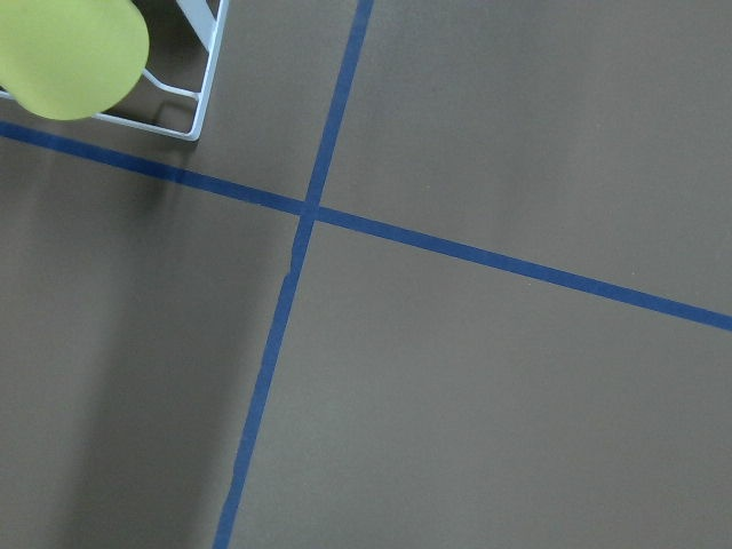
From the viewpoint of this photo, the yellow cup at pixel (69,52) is 22 centimeters away.
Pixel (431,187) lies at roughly 36 centimeters from the camera.
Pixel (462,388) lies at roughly 36 centimeters from the camera.
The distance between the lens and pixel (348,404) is 36 centimeters.
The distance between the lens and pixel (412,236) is 36 centimeters.
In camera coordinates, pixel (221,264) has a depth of 35 centimeters.
